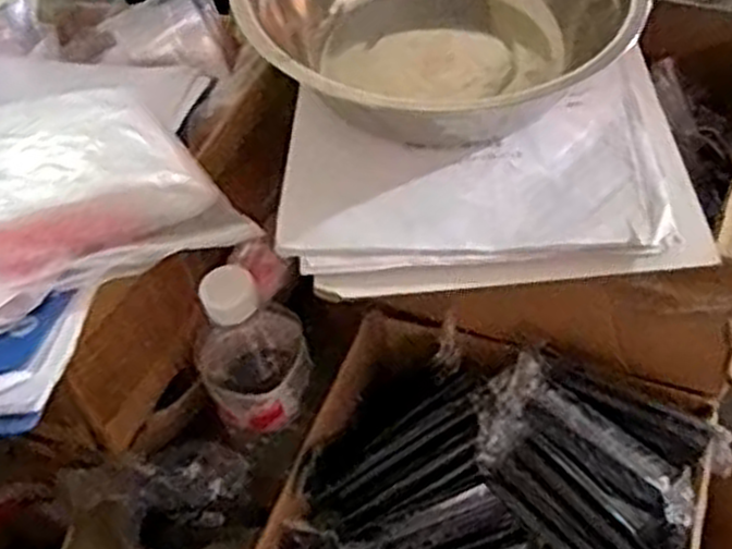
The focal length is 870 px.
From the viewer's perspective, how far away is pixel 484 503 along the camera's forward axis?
1.814ft

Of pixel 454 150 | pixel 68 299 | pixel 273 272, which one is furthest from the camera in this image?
pixel 273 272

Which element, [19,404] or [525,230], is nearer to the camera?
[19,404]

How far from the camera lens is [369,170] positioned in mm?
524

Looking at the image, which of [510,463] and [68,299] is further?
[510,463]

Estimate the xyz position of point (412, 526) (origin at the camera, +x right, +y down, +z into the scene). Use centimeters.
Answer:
(3.1, 15.9, 55.7)

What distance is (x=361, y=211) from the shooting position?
0.502 m

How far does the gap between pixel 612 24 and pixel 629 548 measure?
12.60 inches

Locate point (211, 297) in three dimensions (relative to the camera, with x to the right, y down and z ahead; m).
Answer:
(-0.087, 0.013, 0.521)

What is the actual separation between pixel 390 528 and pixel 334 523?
0.036m

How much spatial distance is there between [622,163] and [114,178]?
292mm

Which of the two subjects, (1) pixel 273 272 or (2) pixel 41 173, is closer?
(2) pixel 41 173

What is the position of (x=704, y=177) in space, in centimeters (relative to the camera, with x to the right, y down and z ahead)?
(24.6, -7.1, 60.9)

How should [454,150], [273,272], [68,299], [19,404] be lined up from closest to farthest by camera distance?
[19,404] → [68,299] → [454,150] → [273,272]

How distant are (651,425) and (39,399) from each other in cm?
34.3

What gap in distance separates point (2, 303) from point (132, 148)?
0.429 feet

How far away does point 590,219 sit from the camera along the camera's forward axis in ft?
1.590

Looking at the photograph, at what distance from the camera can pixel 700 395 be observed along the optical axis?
1.797 feet

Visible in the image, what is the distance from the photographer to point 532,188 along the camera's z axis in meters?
0.508

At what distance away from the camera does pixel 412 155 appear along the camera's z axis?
52.9 cm

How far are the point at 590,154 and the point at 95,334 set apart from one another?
0.304 m

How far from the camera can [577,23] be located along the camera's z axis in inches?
20.57

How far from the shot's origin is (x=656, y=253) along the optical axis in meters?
0.470
